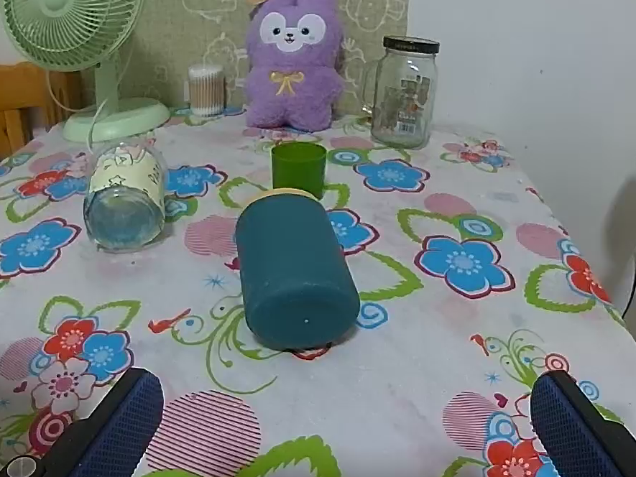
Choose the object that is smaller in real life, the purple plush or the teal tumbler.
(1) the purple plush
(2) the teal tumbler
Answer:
2
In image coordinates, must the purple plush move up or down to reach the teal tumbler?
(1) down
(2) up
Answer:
1
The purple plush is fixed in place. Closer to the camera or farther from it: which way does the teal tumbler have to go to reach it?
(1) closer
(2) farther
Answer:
2
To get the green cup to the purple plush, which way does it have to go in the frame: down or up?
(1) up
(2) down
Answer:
1
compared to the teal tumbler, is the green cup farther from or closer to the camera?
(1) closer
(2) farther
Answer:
2
